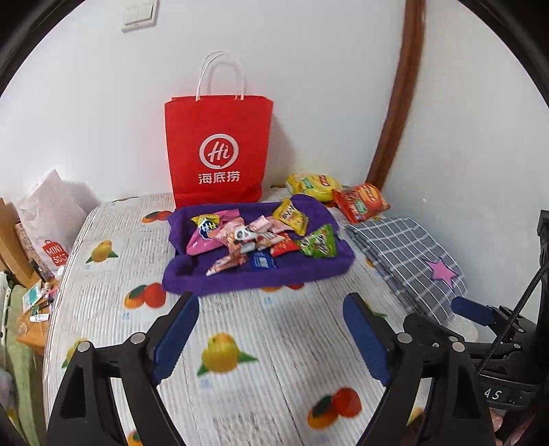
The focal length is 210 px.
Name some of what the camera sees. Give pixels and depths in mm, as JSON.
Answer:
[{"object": "red paper bag", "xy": [218, 147], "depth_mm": 410}, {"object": "purple tray", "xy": [240, 278], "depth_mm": 329}]

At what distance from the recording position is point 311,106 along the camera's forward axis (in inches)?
20.04

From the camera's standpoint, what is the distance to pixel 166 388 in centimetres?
20.0

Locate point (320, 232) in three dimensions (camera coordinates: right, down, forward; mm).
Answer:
(94, -11, 393)

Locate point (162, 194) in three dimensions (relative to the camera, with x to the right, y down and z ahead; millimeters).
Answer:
(-315, -128, 549)

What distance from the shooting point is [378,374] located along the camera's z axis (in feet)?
0.21

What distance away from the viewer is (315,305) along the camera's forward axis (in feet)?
1.12

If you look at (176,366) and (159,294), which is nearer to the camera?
(176,366)

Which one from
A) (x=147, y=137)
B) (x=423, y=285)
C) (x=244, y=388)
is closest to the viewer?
(x=244, y=388)

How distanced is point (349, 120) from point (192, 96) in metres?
0.47

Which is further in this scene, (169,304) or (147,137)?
(147,137)

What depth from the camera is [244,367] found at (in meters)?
0.25

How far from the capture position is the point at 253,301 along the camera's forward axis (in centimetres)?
33.3

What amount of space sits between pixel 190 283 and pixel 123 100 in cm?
47.2

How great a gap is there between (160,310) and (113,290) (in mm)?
110

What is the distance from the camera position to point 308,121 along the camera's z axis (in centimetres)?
54.4

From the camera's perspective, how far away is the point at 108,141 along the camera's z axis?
1.276 feet

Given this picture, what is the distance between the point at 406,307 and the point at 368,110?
608 millimetres
